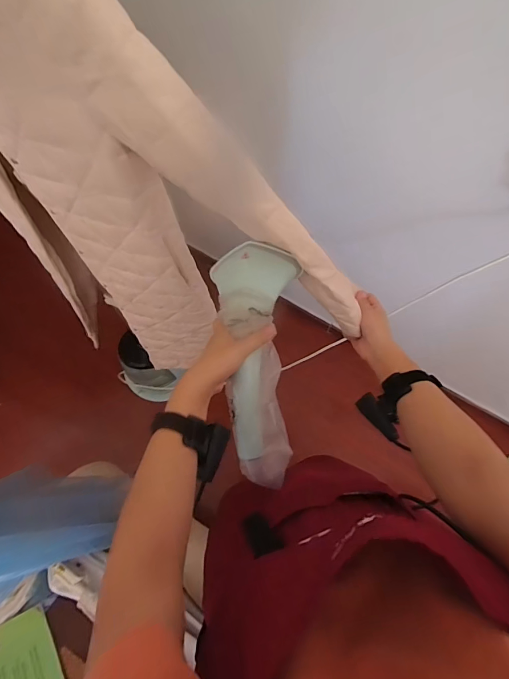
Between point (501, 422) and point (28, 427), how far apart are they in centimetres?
166.3

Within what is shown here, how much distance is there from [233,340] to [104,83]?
0.298 meters

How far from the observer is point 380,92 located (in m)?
0.679

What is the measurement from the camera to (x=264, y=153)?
823 millimetres

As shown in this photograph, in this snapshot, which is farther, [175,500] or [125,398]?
[125,398]

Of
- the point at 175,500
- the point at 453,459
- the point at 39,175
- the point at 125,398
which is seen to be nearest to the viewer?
the point at 175,500

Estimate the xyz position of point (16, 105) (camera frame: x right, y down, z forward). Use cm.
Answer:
(-26.4, -25.9, 41.7)

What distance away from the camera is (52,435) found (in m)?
1.313

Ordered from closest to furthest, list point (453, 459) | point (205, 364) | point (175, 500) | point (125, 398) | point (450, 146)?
point (175, 500)
point (453, 459)
point (205, 364)
point (450, 146)
point (125, 398)

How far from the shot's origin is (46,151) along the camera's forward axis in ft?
1.572

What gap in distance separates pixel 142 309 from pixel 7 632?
28.19 inches

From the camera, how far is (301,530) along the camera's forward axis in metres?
0.405

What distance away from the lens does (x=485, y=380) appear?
1495mm

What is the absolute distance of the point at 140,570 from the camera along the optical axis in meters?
0.316

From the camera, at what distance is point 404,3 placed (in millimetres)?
589

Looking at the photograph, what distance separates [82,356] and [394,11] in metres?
1.270

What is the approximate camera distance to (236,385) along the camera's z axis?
50.7 centimetres

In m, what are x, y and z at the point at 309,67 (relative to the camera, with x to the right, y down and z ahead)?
(0.104, -0.513, 0.709)

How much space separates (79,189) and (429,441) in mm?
563

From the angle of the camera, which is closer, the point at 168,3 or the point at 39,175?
the point at 39,175

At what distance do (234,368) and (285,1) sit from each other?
66.7 cm

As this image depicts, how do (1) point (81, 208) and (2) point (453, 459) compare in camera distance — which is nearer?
(2) point (453, 459)

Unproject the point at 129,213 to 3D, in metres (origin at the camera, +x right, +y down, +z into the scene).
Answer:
(-0.173, -0.175, 0.522)
